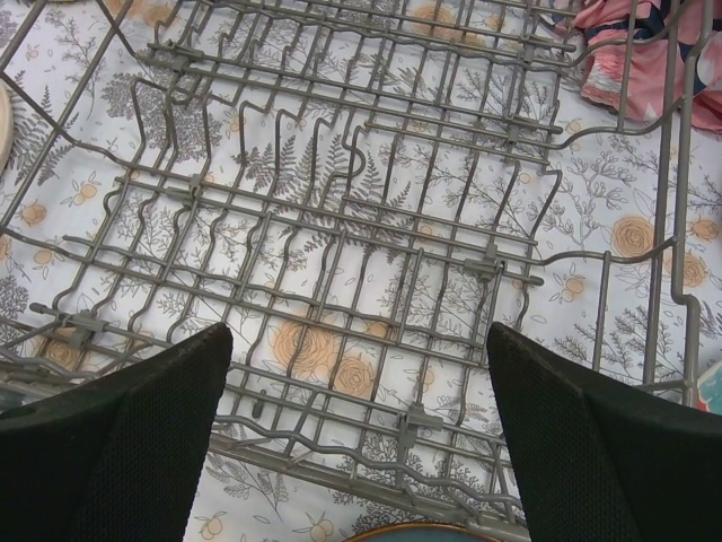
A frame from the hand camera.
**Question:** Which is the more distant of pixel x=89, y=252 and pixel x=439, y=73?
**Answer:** pixel x=439, y=73

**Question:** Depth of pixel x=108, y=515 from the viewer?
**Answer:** 0.078 metres

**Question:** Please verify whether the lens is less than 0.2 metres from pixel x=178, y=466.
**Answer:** yes

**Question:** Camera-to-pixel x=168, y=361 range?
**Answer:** 0.105 metres

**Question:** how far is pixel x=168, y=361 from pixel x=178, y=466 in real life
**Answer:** 0.026 metres

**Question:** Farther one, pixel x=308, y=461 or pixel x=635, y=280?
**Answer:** pixel x=635, y=280

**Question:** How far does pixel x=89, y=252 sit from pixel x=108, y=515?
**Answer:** 0.303 metres

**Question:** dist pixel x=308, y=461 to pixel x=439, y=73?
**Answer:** 0.326 metres

